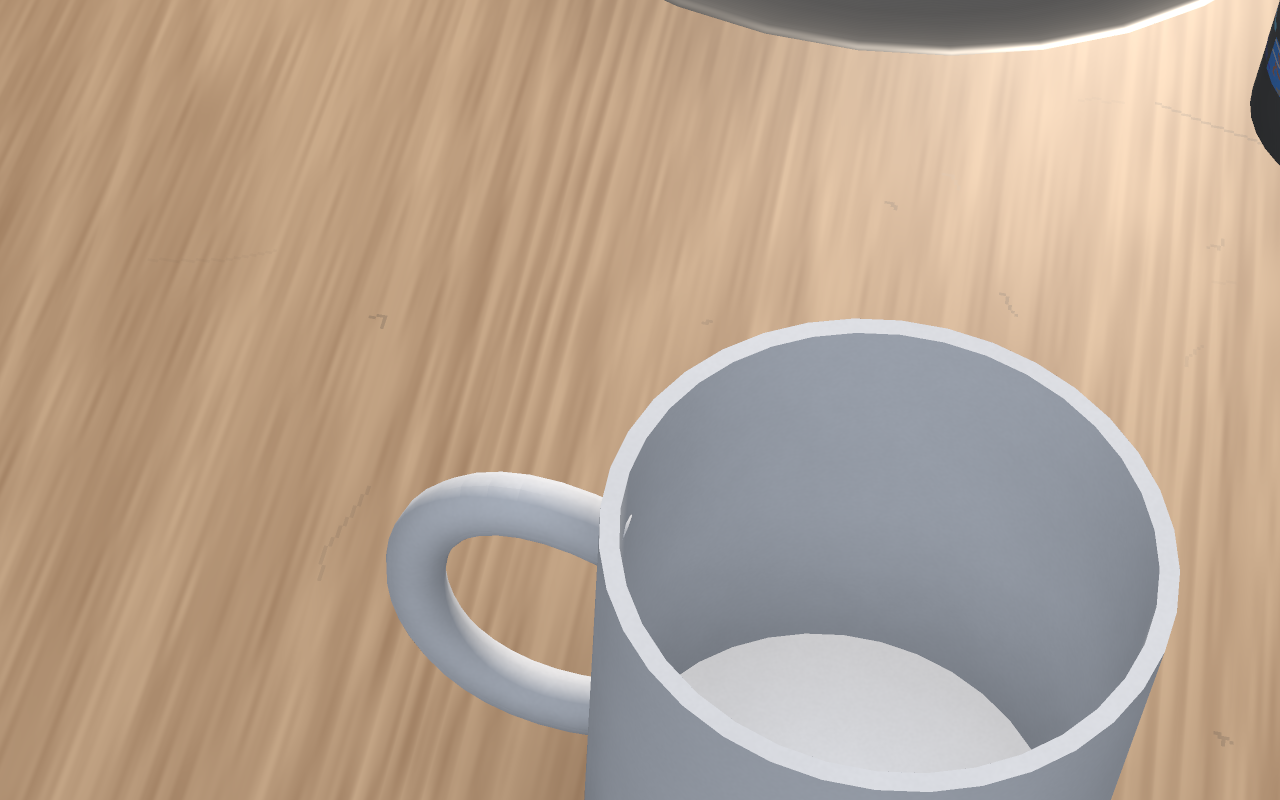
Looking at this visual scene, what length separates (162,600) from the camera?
1.565ft

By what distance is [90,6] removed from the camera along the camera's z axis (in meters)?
0.576

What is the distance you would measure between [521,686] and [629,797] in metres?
0.046

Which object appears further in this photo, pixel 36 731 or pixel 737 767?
pixel 36 731

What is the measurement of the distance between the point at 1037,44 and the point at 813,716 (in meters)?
0.167

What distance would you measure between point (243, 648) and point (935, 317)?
15.7 centimetres

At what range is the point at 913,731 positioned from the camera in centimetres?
46.2

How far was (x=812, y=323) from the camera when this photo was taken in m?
0.409

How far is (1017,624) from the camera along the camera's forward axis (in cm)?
44.6

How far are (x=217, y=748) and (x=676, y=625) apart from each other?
0.084 metres

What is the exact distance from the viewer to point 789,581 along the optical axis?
46.0cm

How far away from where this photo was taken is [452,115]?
55.9cm

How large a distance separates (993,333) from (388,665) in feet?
0.474

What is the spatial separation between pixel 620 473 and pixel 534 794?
3.52 inches

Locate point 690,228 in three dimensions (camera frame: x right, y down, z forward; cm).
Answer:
(1.1, -3.6, 54.2)

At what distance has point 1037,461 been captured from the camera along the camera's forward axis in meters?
0.416

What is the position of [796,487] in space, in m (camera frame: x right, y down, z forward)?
(0.026, 0.015, 0.438)

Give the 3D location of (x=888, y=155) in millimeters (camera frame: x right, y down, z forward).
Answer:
(53, -53, 558)

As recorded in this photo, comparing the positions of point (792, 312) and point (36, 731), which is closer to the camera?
point (36, 731)

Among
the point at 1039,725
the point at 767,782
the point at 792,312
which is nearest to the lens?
the point at 767,782

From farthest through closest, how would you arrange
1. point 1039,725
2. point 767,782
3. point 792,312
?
1. point 792,312
2. point 1039,725
3. point 767,782

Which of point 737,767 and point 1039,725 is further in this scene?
point 1039,725

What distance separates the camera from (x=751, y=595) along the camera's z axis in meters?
0.460
